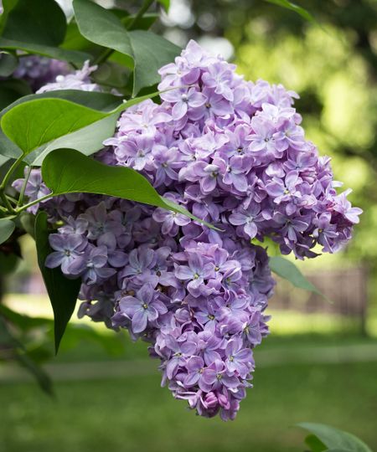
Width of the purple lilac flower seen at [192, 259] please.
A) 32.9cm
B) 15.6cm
B)
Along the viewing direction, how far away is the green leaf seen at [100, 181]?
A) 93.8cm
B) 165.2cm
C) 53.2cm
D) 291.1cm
C)
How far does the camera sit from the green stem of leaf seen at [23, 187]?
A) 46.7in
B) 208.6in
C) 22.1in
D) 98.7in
C)
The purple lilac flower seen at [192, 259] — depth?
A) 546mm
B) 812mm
A)
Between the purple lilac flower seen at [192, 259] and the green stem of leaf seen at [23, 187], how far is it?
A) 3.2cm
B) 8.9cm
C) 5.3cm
B)
